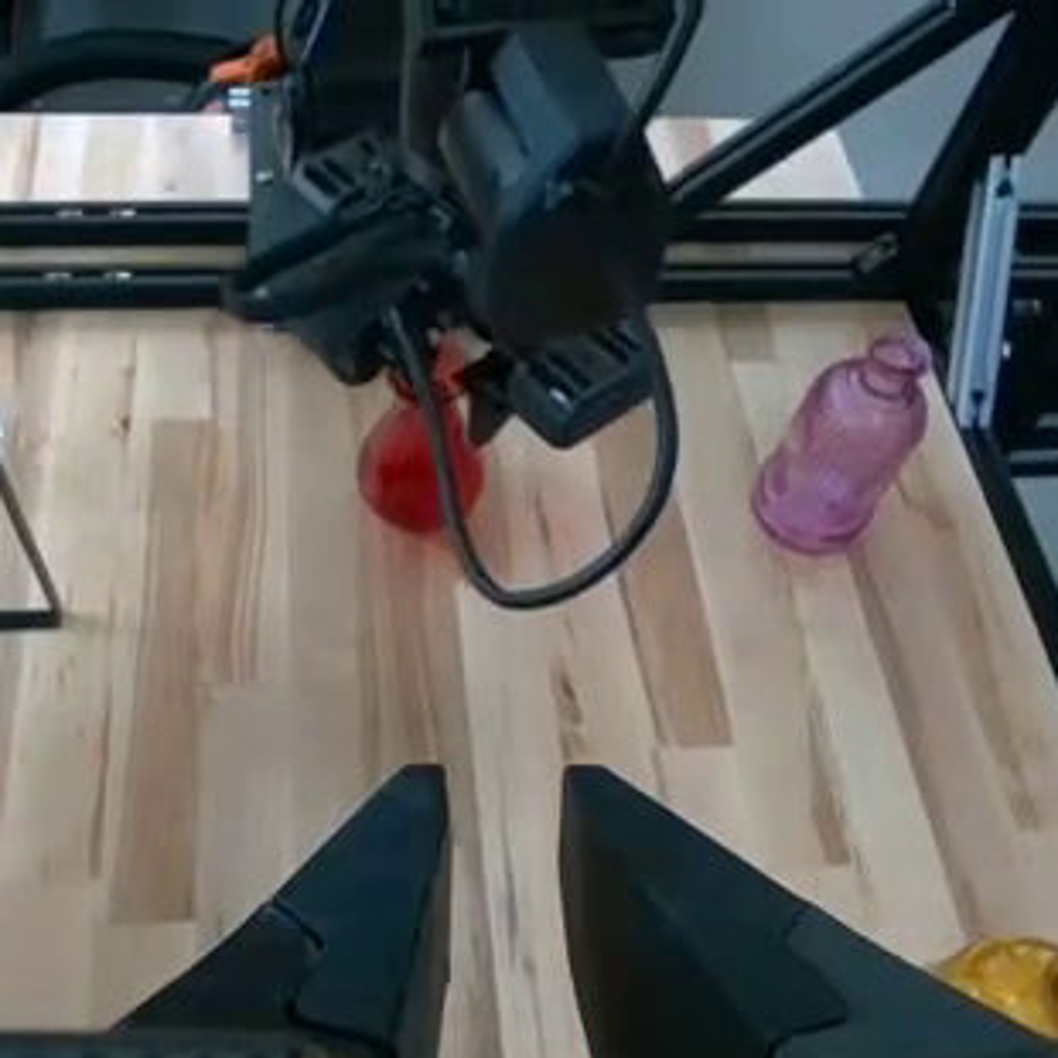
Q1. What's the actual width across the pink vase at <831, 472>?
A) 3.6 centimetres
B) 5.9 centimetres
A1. B) 5.9 centimetres

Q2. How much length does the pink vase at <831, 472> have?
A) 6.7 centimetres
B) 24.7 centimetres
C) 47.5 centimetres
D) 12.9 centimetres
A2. D) 12.9 centimetres

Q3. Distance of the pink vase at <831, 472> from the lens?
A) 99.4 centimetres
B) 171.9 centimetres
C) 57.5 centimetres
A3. C) 57.5 centimetres

